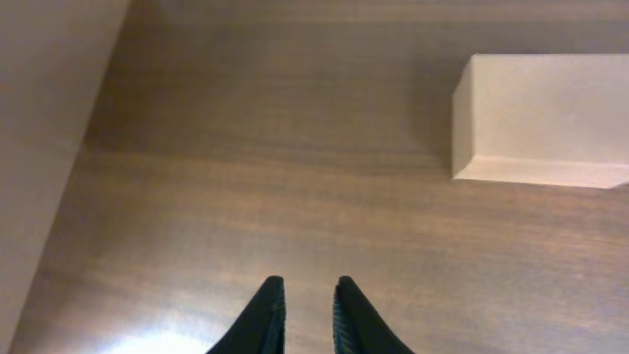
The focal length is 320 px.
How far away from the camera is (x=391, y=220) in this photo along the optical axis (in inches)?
17.78

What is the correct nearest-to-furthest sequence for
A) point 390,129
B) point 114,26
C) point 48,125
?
point 390,129 < point 48,125 < point 114,26

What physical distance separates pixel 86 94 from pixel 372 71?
0.524m

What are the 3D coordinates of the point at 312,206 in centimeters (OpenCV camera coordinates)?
(-0.6, 4.3, 47.6)

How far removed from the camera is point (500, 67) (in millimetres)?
379

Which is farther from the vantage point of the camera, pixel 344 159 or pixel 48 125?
pixel 48 125

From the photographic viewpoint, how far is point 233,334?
0.062 meters

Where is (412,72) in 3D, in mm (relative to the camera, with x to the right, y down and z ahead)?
(154, -170, 510)

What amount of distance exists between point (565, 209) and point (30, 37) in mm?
813

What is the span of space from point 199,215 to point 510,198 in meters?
0.457

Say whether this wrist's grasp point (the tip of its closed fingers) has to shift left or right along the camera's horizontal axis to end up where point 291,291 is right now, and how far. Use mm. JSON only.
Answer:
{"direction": "left", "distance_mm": 33}

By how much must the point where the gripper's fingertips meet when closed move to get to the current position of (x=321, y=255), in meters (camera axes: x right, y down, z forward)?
(0.009, 0.076, 0.359)

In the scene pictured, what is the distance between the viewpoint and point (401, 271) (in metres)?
0.431

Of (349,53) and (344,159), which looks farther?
(349,53)

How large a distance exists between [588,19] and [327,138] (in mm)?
438

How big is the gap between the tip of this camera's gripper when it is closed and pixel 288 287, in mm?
377

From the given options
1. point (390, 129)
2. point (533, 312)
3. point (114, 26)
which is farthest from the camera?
point (114, 26)

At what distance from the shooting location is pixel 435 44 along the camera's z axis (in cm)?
51.6

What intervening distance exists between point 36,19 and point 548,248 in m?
0.815

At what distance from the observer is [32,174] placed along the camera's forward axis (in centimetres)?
50.8

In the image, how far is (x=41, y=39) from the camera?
502 millimetres

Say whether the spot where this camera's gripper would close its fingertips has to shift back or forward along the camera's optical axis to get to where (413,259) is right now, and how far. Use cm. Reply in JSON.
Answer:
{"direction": "forward", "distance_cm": 33.8}

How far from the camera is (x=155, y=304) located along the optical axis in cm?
47.6

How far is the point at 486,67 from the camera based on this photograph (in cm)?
38.3

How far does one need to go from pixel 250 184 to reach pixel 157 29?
39.2 cm

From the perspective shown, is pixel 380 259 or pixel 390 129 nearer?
pixel 380 259

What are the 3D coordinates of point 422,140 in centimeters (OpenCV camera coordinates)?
(15.9, -5.7, 47.6)
